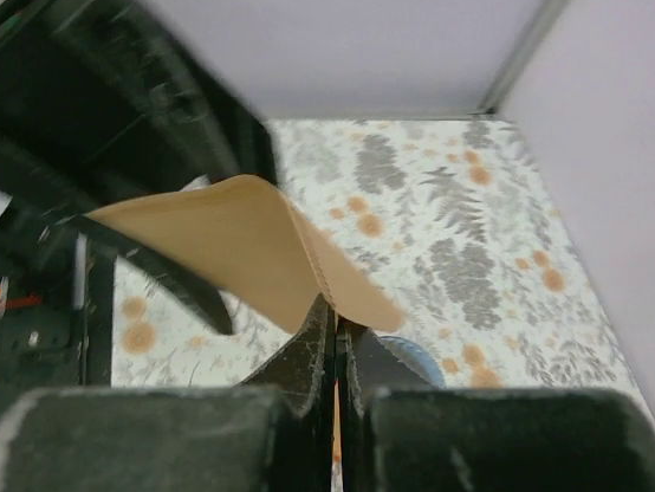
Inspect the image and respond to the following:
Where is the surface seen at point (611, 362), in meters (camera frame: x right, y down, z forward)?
(0.419, 0.172, 0.663)

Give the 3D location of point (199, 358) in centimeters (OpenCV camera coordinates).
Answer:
(-15.6, 13.7, 56.6)

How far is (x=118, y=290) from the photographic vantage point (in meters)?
0.591

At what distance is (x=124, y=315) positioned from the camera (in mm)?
577

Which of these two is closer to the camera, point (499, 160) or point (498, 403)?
point (498, 403)

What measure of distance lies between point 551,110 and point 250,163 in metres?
0.748

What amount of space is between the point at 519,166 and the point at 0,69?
0.825m

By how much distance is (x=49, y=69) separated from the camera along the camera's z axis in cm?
15.2

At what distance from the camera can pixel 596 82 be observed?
688mm

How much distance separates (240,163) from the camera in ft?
0.632

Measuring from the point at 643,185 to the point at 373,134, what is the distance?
41.7cm

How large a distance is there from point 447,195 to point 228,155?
0.629m

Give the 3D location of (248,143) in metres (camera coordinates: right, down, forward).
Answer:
(-0.034, -0.045, 0.205)

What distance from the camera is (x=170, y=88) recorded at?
0.157 meters

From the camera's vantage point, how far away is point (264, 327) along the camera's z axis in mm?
600

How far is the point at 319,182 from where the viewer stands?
2.395ft

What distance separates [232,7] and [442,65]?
37.8 cm

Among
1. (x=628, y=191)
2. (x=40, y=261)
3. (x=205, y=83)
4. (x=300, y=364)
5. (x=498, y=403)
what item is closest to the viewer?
(x=498, y=403)

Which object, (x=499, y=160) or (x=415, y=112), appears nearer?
(x=499, y=160)

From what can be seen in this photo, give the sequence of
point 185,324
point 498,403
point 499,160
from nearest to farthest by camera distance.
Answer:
point 498,403 → point 185,324 → point 499,160

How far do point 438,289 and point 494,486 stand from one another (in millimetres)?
663

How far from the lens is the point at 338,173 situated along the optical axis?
0.746 metres

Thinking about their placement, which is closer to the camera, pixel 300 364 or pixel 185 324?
pixel 300 364
